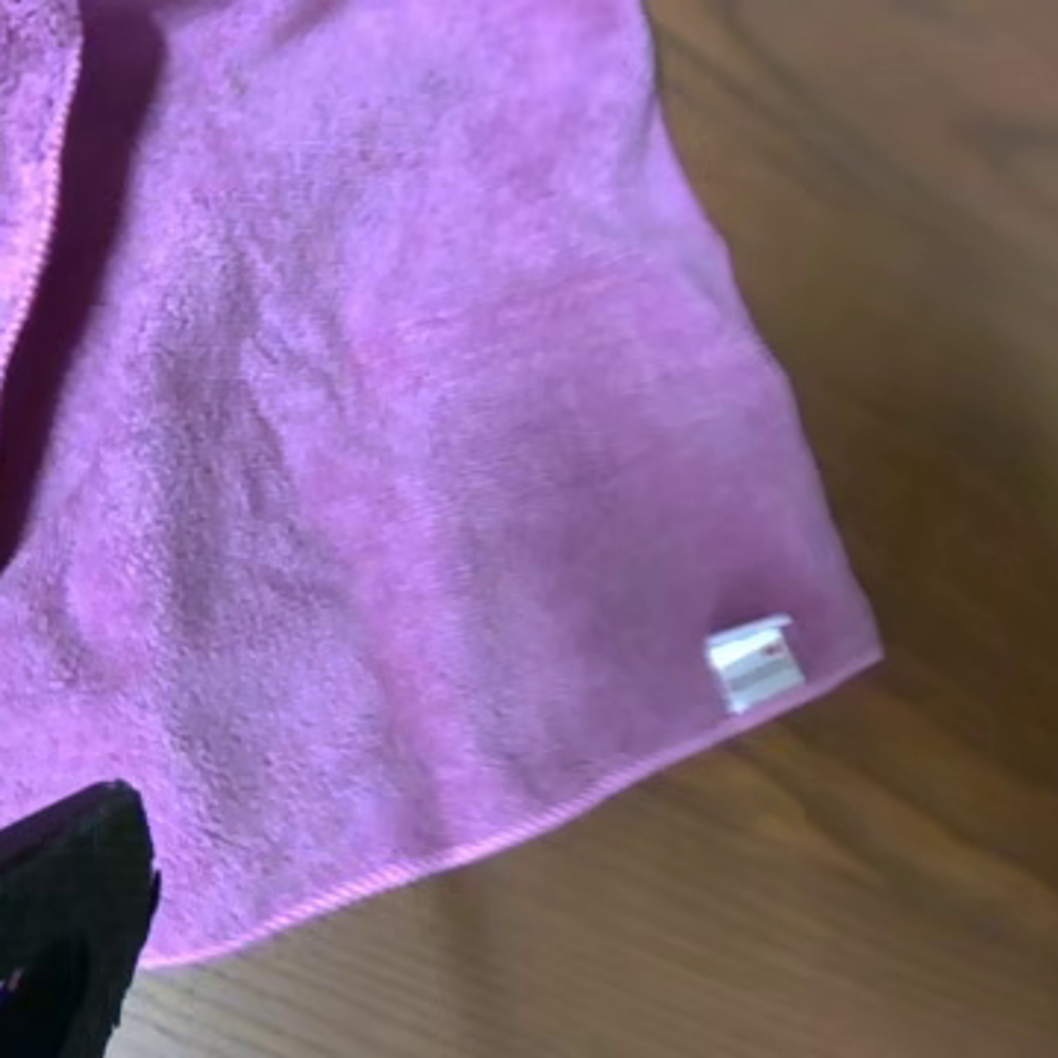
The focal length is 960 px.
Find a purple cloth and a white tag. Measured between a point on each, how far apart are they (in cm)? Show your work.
Purple cloth: pixel (360, 530), depth ~ 24.8 cm
White tag: pixel (750, 659), depth ~ 26.6 cm
Gap across the image ~ 11.0 cm
Depth gap = 26.6 - 24.8 = 1.8 cm
Total distance = sqrt(gap across the image**2 + depth gap**2) = sqrt(11.0**2 + 1.8**2) = 11.1 cm
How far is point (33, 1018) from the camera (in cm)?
8.1
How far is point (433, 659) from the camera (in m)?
0.24
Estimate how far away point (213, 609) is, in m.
0.23
